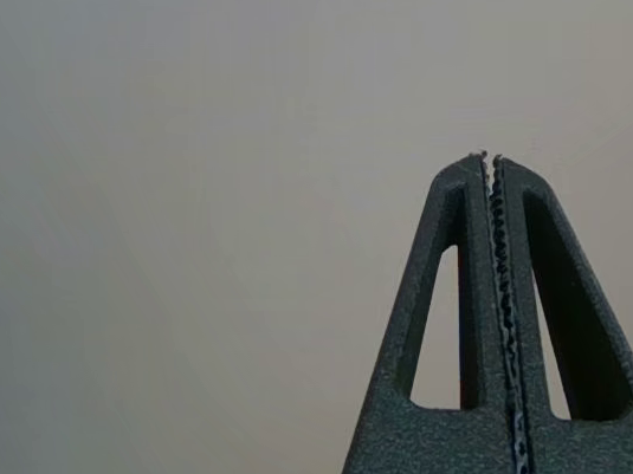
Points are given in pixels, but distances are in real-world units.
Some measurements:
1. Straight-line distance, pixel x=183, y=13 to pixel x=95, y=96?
93 millimeters
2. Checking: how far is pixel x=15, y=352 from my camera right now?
716 millimeters
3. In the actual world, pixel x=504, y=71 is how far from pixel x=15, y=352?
497 millimeters
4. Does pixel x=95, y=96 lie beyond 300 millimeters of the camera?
yes
